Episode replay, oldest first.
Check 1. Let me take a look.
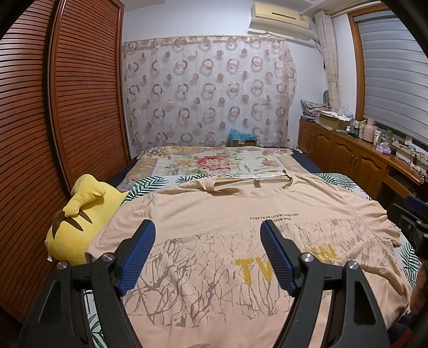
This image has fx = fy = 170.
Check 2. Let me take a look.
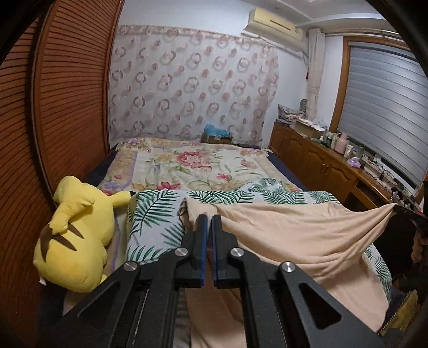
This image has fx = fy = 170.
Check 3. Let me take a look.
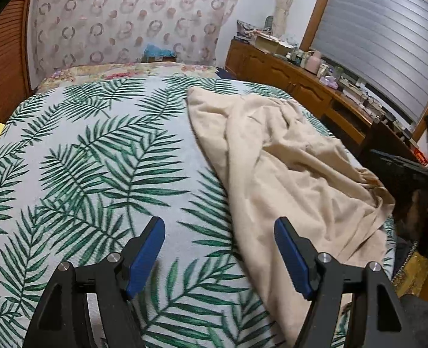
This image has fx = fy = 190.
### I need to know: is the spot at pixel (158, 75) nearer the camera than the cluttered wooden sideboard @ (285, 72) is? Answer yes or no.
Yes

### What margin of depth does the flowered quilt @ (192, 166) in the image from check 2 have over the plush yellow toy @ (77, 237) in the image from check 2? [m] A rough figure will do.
0.8

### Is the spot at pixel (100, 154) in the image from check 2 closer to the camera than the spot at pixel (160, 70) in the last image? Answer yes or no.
Yes

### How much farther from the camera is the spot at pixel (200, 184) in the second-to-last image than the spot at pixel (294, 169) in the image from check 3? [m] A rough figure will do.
0.7

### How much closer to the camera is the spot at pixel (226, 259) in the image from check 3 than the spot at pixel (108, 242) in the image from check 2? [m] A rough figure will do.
0.3

